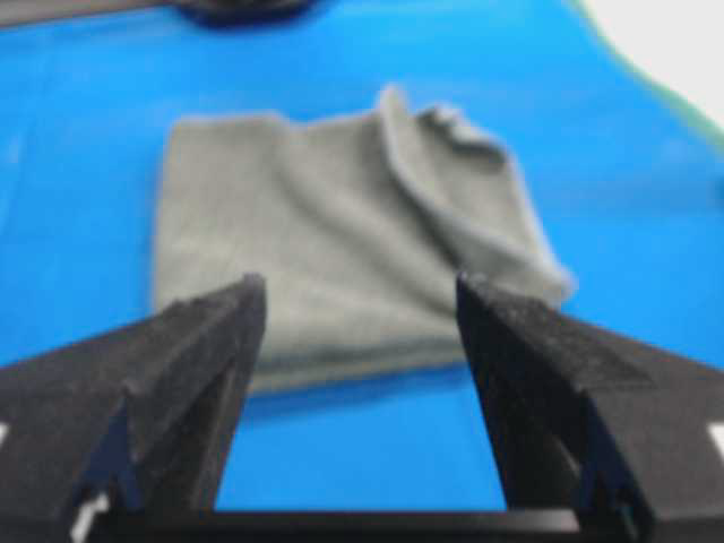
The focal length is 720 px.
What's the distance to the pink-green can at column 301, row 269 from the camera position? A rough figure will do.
This photo doesn't show any pink-green can.
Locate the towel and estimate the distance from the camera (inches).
column 339, row 226, 18 inches
